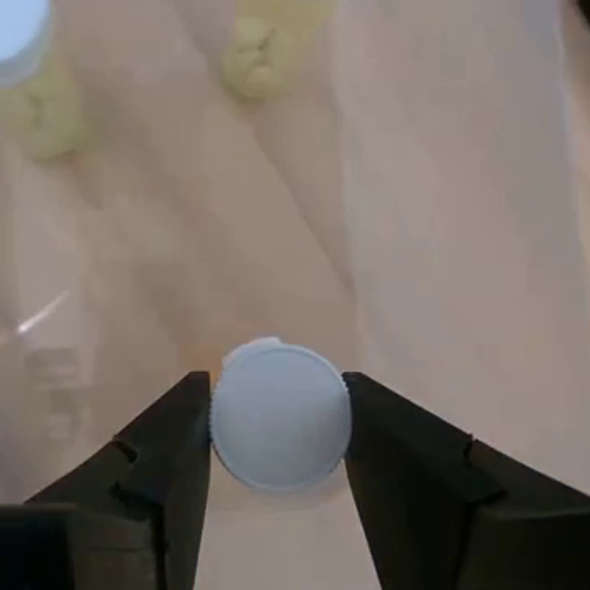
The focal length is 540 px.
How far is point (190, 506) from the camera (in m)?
0.080
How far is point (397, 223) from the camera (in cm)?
18.3
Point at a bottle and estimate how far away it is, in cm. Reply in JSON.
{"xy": [270, 52], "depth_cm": 16.4}
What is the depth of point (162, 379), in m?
0.168
